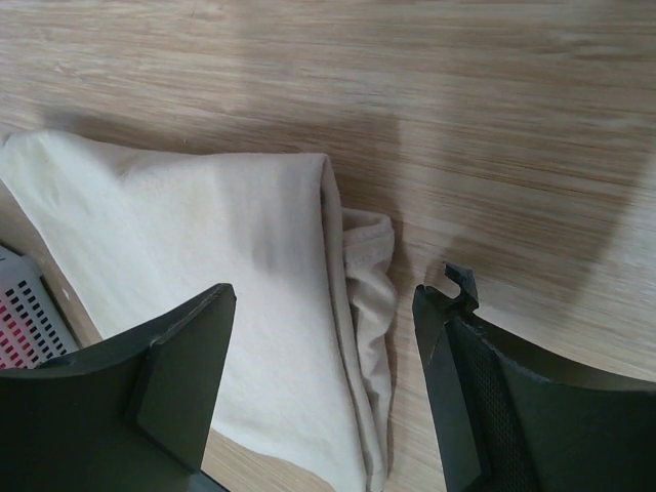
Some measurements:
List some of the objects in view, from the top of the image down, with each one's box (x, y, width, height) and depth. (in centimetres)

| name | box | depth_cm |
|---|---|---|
| white cloth | [0, 131, 396, 361] | 20.9 |
| white plastic basket | [0, 247, 78, 122] | 41.9 |

